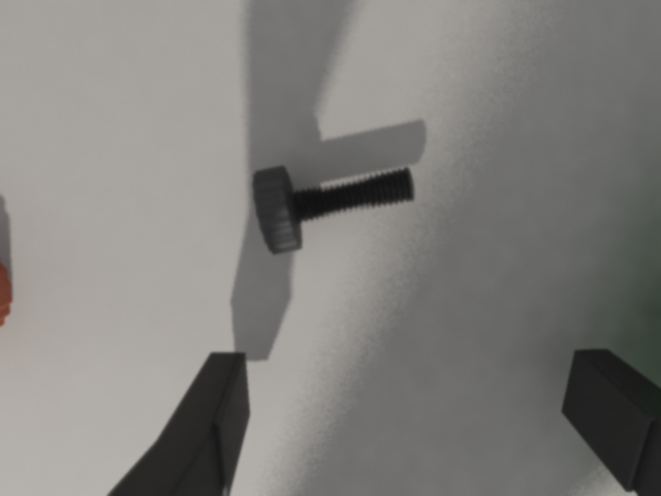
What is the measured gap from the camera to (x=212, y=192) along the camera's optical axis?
0.319 ft

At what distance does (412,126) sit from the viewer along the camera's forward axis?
3.64 inches

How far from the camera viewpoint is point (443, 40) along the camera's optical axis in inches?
3.42

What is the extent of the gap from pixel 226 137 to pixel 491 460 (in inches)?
4.80

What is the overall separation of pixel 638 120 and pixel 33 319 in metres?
0.16

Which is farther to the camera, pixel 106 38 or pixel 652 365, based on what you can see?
pixel 652 365

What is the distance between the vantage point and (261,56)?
0.09 m

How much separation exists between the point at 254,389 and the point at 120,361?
3.9cm

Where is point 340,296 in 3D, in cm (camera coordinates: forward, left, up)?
(10.5, -0.3, -1.3)

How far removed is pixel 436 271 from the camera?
4.07 inches

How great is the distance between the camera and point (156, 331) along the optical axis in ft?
0.36

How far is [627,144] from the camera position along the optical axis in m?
0.09

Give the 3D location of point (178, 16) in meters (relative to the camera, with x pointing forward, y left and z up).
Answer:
(0.086, 0.033, 0.051)

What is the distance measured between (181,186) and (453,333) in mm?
82

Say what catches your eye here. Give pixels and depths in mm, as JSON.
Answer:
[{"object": "bolt", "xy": [304, 206], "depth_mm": 86}]

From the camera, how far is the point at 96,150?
9.4 centimetres

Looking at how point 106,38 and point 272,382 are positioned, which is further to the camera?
point 272,382
